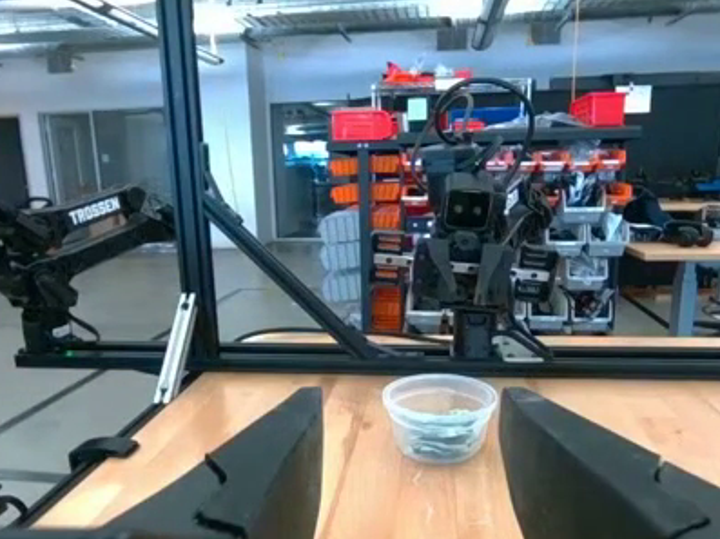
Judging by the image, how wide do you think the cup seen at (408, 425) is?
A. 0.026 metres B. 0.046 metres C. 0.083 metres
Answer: C
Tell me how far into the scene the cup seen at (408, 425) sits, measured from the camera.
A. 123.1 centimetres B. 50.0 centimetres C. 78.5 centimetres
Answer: B
